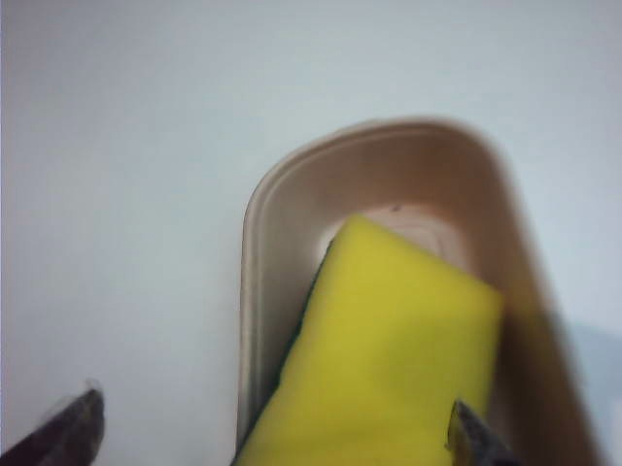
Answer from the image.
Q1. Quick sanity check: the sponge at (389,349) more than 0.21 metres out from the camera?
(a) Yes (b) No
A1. b

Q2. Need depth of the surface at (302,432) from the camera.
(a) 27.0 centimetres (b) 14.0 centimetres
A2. b

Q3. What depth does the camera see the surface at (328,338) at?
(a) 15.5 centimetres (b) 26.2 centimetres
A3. a

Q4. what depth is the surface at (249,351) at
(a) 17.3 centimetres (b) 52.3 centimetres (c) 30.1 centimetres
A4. a

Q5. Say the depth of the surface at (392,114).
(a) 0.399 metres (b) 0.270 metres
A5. b

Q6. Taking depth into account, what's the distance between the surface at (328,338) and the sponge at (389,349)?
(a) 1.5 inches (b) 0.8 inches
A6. b

